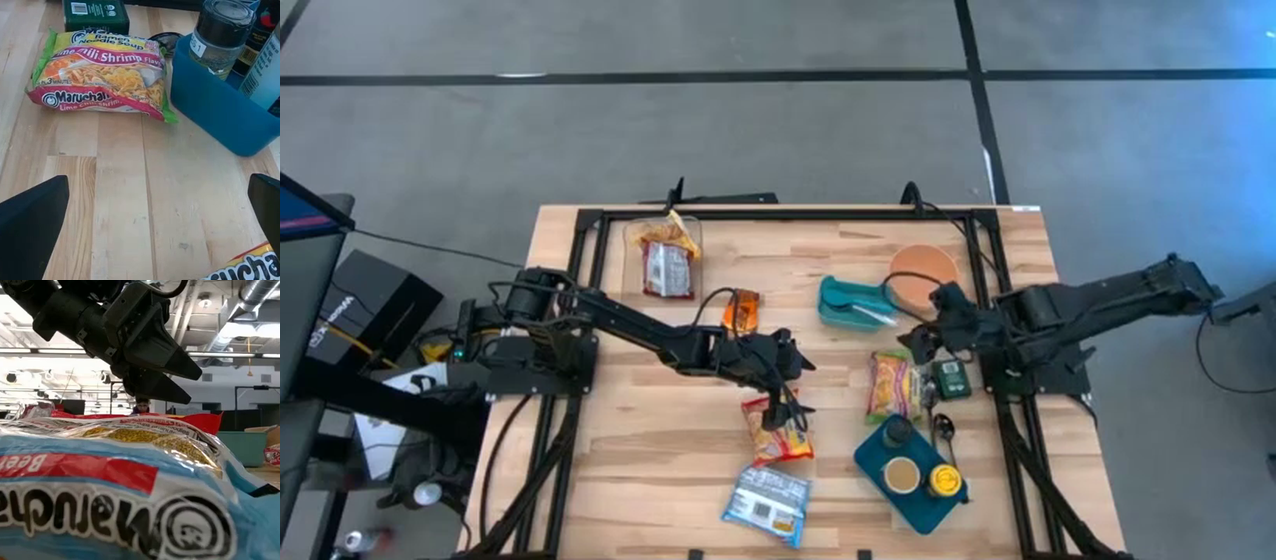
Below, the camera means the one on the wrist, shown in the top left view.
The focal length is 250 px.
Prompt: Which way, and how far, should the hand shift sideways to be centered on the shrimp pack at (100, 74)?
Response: 0.049 meters left

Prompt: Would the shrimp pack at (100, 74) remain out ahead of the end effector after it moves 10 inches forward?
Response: no

